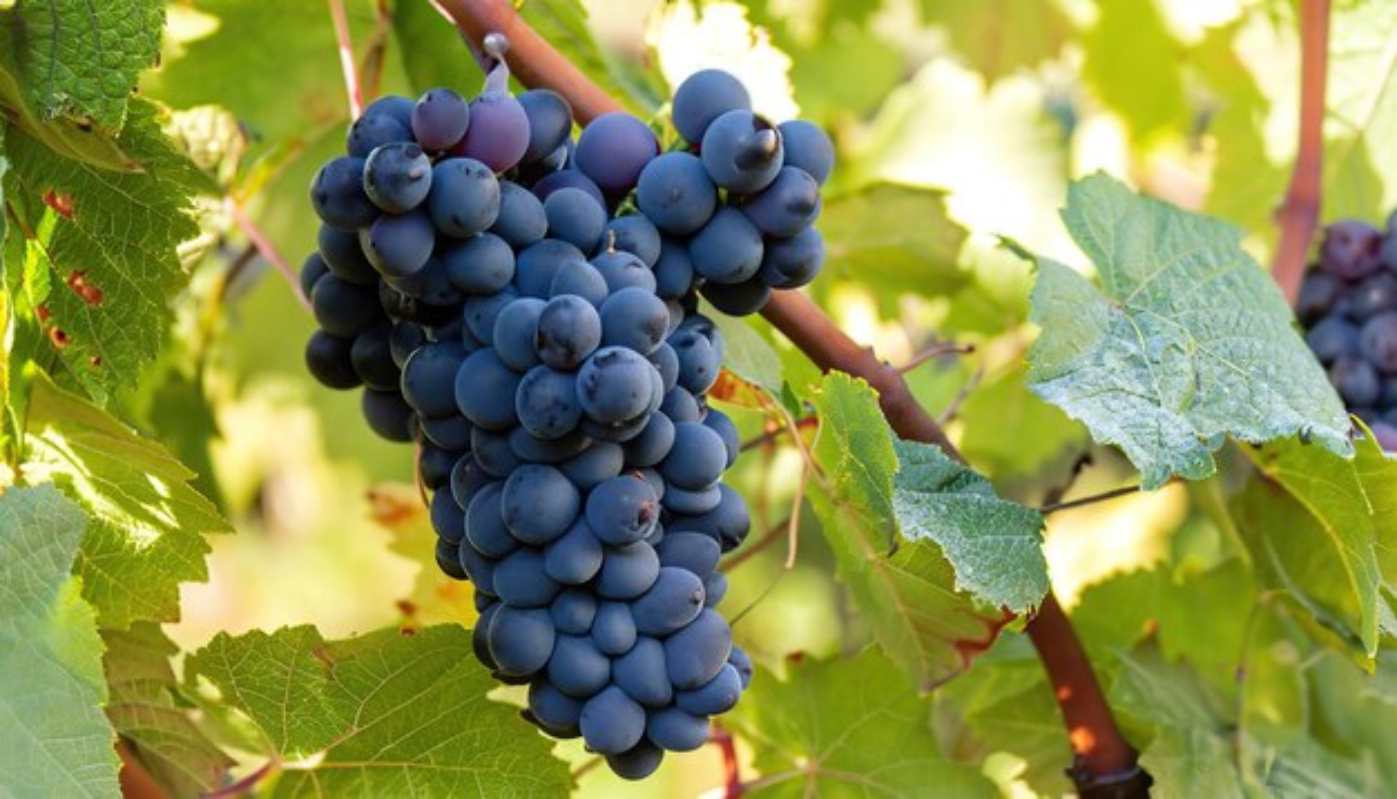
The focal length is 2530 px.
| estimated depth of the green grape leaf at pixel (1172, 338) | 59.9 centimetres |
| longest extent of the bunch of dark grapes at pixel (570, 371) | 14.6 centimetres |
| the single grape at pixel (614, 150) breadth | 1.6 centimetres |
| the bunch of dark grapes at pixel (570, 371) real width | 10.1 centimetres |
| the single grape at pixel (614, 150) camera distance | 54.2 centimetres |
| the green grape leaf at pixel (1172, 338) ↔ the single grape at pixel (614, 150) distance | 14.7 centimetres |
